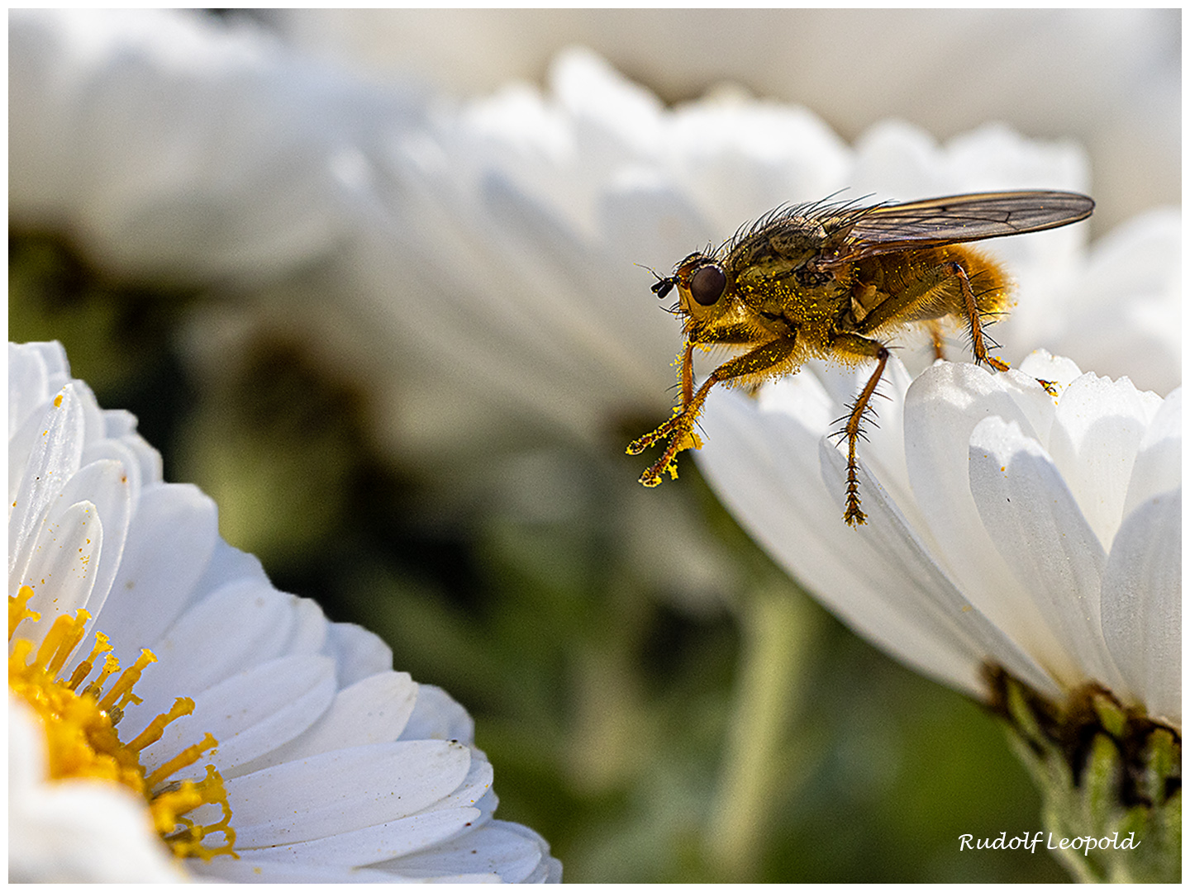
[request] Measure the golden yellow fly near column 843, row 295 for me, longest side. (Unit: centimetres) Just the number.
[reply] 1.3
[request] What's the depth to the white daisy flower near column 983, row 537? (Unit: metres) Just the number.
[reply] 0.042
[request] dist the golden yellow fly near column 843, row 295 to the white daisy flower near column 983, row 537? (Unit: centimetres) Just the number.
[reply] 0.8
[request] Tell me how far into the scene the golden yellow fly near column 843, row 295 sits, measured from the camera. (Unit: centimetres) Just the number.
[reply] 4.8
